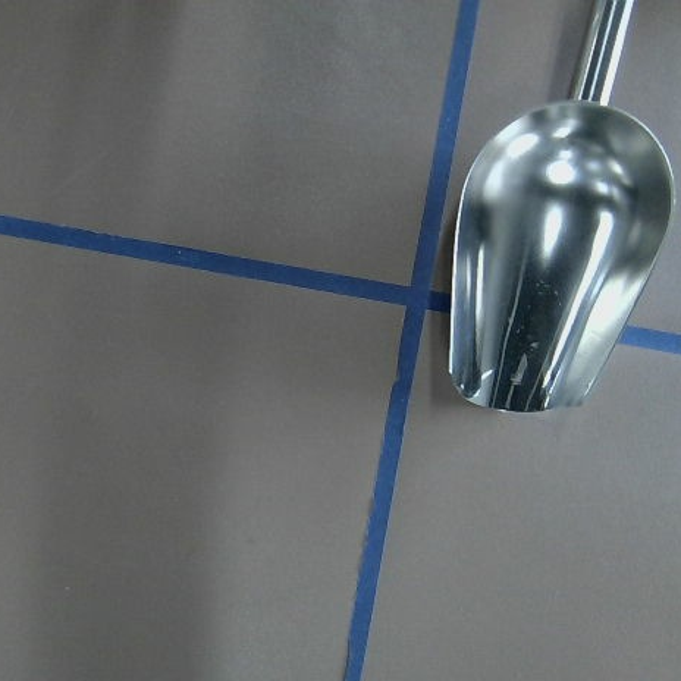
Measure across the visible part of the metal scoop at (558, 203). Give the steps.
True size ~ 9.2 cm
Edge pixels: (470, 170), (659, 242)
Size in pixels = sqrt((659 - 470)**2 + (242 - 170)**2) = 202 px
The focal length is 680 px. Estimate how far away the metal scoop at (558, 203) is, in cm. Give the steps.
Depth = focal length * true size / size in pixels = 680 * 9.2 / 202 = 31.0 cm
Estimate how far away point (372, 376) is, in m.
0.348
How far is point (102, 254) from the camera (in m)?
0.351
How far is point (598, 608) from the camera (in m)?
0.344
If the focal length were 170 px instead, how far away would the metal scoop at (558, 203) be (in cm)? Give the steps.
Depth = focal length * true size / size in pixels = 170 * 9.2 / 202 = 7.7 cm
